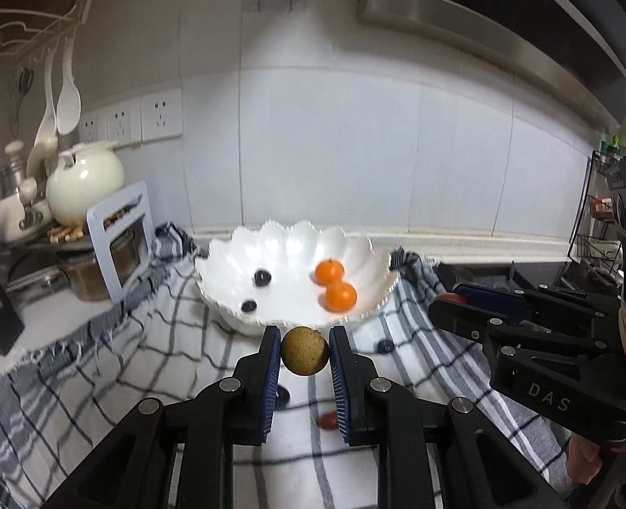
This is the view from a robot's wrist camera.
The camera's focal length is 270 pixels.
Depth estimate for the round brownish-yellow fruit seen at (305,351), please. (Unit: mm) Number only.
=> 108
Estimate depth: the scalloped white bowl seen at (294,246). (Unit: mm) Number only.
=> 493
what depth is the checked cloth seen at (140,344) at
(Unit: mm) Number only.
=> 288
